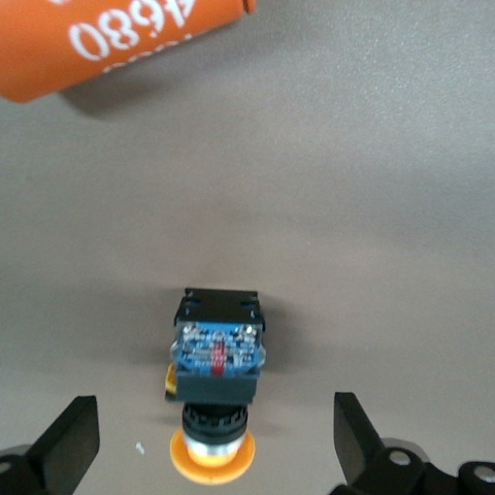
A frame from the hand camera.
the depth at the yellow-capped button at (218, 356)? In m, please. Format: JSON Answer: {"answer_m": 0.156}
